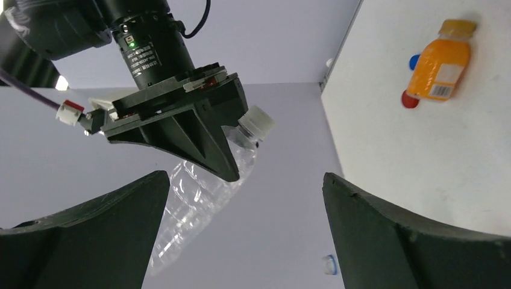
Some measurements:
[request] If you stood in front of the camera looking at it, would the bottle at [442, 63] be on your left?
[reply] yes
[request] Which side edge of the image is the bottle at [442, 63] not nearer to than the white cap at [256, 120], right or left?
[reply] left
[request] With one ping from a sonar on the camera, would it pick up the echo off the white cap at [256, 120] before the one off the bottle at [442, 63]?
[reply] yes
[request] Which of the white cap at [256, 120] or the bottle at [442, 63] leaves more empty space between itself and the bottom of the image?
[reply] the bottle
